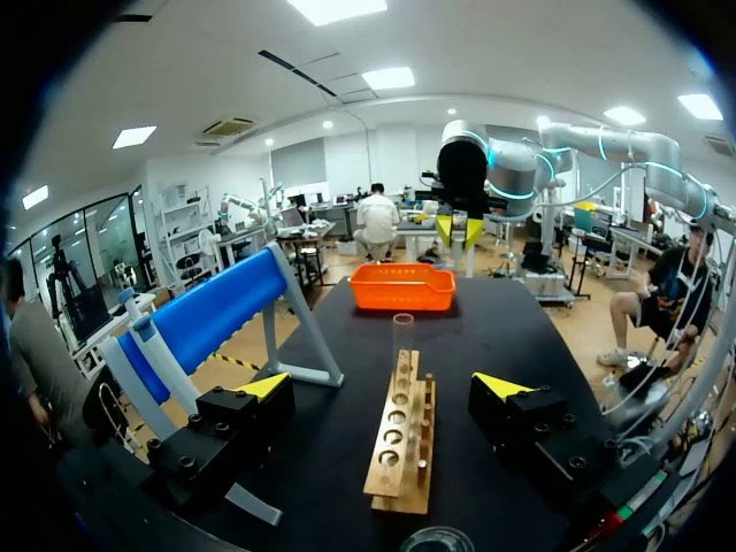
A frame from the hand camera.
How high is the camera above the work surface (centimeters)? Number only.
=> 33.6
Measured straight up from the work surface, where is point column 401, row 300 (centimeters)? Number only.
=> 3.5
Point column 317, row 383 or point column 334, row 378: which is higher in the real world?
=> point column 334, row 378
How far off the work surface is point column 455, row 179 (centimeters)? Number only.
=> 34.5
